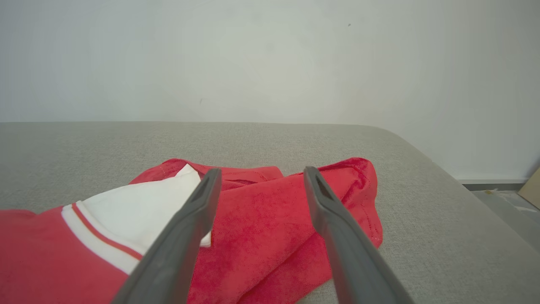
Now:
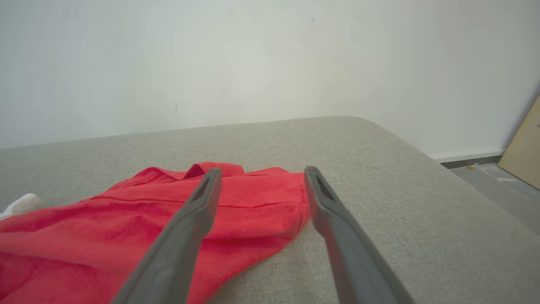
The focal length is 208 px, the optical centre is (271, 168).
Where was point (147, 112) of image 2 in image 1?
[173, 101]
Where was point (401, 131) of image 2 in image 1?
[424, 147]
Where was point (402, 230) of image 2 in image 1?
[429, 255]
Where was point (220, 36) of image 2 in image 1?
[254, 33]
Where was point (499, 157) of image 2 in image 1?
[521, 185]
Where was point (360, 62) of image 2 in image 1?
[391, 73]
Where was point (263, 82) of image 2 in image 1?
[290, 83]
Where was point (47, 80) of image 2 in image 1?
[80, 59]
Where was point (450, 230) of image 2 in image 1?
[477, 261]
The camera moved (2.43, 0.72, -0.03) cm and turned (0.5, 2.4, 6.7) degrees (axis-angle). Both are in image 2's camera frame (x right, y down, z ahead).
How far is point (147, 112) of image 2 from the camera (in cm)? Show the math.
Match in image 1: (173, 101)
Lens distortion: small
Corrected for the turn = (173, 101) rotated by (-0.5, -2.4, -6.7) degrees = (155, 114)
Shift in x = 155 - 147 = 8 px, too small to triangulate
Estimated depth ≈ 57.2 cm
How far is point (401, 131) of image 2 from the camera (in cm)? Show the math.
Match in image 1: (424, 147)
Lens distortion: small
Corrected for the turn = (424, 147) rotated by (-0.5, -2.4, -6.7) degrees = (408, 133)
Shift in x = 408 - 401 = 7 px, too small to triangulate
Estimated depth ≈ 72.7 cm
